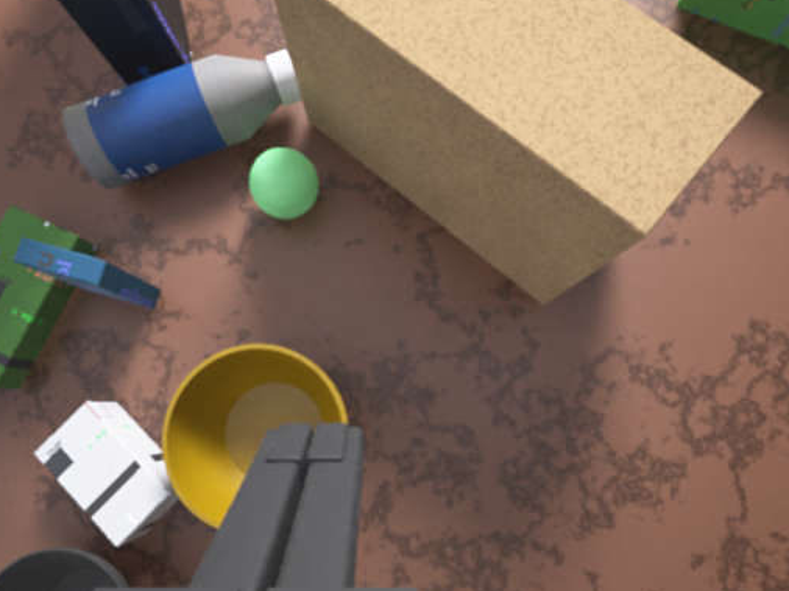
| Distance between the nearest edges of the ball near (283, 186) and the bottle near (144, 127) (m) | 0.021m |
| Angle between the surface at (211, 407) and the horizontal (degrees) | 58° |
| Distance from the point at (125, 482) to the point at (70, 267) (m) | 0.122m |
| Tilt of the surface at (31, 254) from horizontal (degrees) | 1° |
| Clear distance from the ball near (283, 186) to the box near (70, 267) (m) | 0.085m |
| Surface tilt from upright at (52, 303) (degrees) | 1° |
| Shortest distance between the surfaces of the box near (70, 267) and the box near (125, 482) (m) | 0.064m |
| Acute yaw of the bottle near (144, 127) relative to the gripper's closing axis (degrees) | 19° |
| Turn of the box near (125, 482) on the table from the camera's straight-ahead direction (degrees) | 50° |
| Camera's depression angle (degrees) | 77° |
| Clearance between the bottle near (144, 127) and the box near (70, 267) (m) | 0.051m |
